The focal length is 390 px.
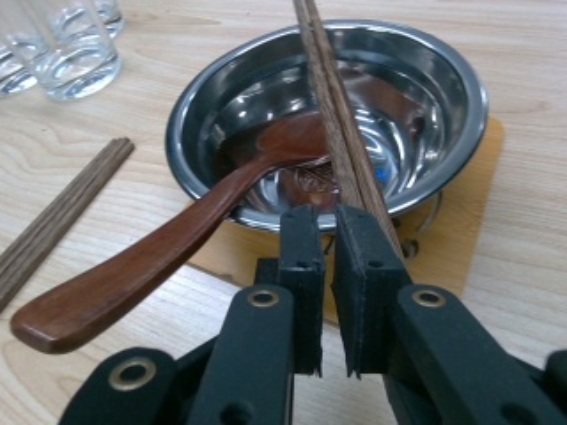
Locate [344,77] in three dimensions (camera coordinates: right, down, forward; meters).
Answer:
(0.033, -0.074, 0.208)

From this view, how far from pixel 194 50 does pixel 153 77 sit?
0.133 feet

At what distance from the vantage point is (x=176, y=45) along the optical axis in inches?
12.62

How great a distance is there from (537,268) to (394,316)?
121 mm

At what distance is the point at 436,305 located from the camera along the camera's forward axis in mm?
67

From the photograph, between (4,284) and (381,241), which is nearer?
(381,241)

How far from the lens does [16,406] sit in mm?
164

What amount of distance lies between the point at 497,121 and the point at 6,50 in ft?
1.206

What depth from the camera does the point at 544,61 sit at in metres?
0.229

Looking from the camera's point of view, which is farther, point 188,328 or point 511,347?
point 188,328

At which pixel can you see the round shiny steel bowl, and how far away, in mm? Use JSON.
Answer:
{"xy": [449, 80], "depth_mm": 168}

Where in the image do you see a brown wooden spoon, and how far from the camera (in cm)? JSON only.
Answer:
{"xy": [174, 239], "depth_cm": 11.1}

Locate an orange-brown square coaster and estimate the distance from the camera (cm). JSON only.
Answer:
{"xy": [475, 220], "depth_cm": 17.2}

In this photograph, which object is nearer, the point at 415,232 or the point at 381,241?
the point at 381,241

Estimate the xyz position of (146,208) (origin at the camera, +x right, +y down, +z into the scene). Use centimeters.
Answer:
(-7.7, -0.2, 21.7)

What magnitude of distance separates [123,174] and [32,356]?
10.9 cm

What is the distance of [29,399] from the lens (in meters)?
0.164

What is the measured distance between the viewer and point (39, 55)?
0.271m

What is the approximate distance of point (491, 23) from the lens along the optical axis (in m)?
0.260

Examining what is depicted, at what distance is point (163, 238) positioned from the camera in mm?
112
